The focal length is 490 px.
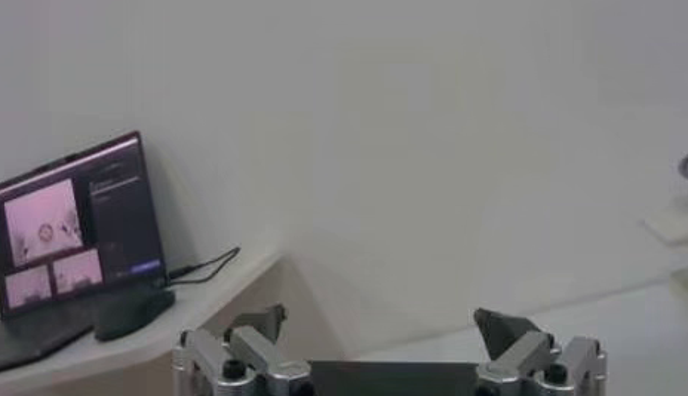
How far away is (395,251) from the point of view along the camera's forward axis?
30.25 inches

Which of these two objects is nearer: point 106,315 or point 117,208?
point 106,315

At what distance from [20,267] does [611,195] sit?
39.73 inches

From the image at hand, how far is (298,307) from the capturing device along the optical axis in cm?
82.7

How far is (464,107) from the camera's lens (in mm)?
708

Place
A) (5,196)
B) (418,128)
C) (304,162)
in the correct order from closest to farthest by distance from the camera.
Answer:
(418,128) < (304,162) < (5,196)

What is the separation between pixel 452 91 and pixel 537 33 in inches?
5.45

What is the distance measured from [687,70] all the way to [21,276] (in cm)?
112.7

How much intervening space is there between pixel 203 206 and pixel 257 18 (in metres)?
0.324

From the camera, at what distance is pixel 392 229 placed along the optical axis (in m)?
0.764

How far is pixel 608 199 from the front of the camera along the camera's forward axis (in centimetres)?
67.3

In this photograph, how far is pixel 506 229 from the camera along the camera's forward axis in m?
0.717

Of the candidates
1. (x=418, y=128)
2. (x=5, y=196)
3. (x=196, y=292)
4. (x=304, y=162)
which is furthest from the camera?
(x=5, y=196)

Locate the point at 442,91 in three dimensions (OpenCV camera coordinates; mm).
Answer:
(146, -157, 713)

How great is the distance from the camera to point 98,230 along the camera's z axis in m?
0.856

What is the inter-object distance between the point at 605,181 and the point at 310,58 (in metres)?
0.471

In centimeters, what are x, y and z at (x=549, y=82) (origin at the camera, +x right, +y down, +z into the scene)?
(28.9, -16.2, 67.1)

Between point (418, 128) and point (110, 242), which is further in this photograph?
point (110, 242)

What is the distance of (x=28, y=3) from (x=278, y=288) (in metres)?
0.671

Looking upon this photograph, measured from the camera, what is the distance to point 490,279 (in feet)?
2.406

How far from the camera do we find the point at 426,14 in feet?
2.305

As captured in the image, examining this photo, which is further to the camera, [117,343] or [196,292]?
[196,292]

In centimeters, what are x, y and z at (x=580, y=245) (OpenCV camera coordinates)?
(34.3, 6.8, 69.1)
